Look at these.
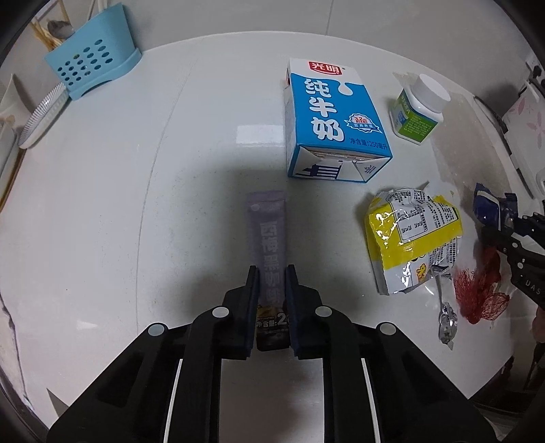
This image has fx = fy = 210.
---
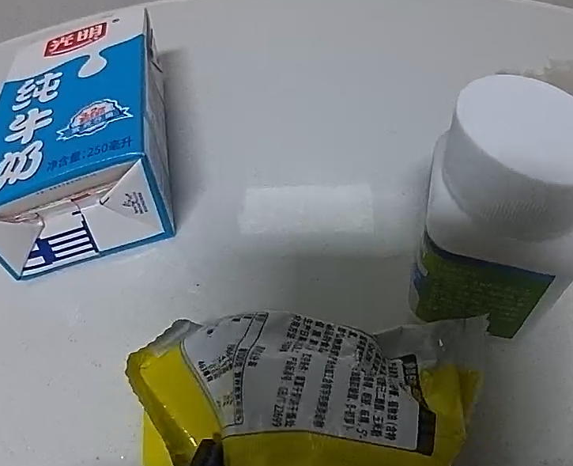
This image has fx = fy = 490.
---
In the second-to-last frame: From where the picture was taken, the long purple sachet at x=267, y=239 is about 131 mm away.
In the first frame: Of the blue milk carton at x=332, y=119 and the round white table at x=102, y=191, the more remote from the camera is the round white table.
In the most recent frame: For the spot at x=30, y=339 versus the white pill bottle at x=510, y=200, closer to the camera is the white pill bottle at x=510, y=200.
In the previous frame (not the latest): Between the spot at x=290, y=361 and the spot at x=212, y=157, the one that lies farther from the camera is the spot at x=212, y=157.
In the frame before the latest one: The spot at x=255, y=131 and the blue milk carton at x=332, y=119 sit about 70 mm from each other.
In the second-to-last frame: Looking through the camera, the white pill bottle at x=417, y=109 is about 130 mm away.
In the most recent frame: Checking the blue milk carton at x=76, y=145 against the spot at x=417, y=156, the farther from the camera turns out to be the spot at x=417, y=156.
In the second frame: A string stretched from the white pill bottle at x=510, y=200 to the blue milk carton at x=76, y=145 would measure 122 mm.
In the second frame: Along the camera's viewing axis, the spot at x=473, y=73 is 215 mm out.
